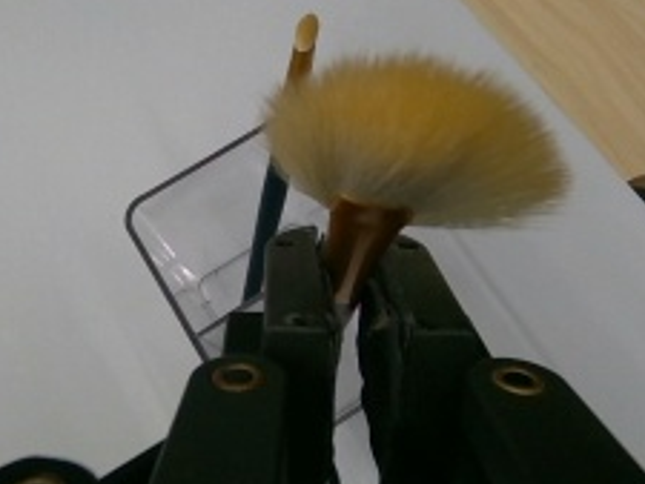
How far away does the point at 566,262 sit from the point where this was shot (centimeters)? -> 29.0 centimeters
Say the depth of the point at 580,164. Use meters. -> 0.305 meters
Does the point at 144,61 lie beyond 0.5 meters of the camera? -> No
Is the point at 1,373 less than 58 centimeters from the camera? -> Yes
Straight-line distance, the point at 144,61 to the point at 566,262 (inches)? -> 8.9 inches
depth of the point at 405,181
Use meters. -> 0.082 meters
